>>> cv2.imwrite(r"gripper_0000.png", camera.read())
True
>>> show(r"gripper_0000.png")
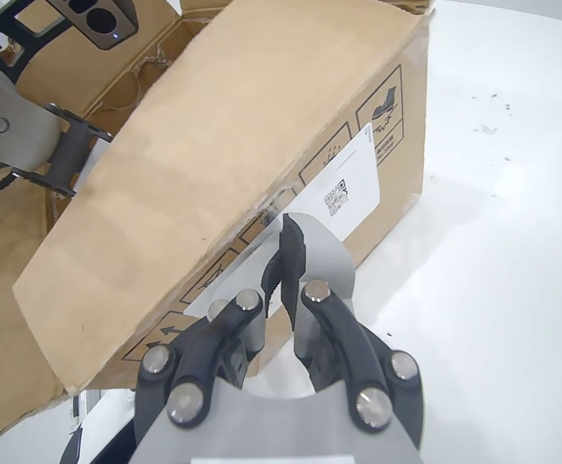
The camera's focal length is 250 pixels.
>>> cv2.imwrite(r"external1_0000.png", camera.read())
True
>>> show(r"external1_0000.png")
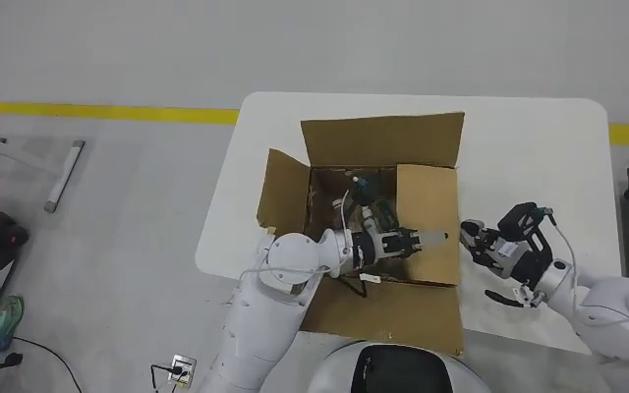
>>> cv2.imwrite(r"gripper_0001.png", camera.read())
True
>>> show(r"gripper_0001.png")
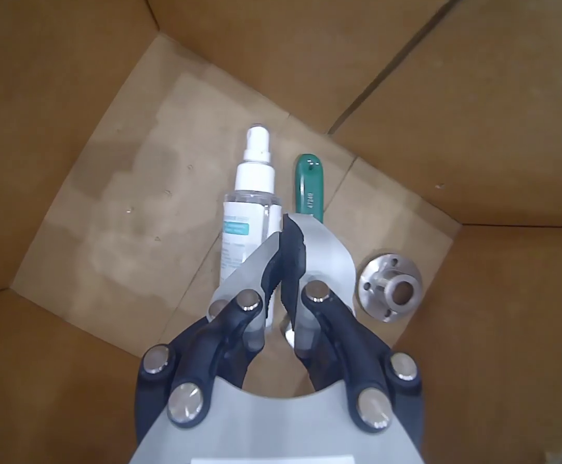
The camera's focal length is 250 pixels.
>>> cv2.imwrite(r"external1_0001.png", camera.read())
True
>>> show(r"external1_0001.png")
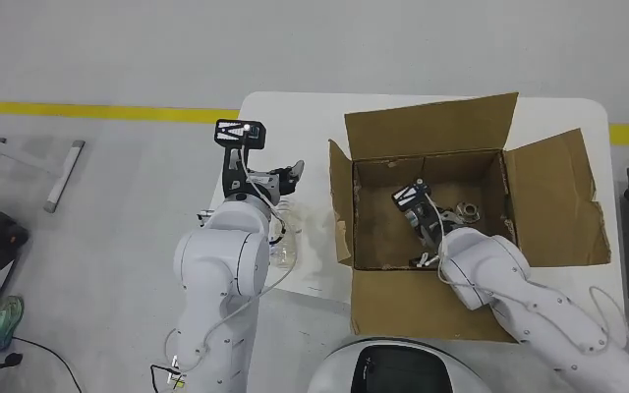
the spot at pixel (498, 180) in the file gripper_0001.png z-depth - 140 mm.
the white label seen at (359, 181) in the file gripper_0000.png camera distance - 145 mm.
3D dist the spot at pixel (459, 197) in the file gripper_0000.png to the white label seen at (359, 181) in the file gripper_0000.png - 135 mm.
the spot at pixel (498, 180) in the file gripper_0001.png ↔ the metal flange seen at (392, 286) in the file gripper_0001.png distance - 98 mm.
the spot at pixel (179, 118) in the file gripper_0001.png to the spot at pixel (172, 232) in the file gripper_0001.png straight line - 84 mm.
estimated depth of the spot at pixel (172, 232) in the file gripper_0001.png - 187 mm.
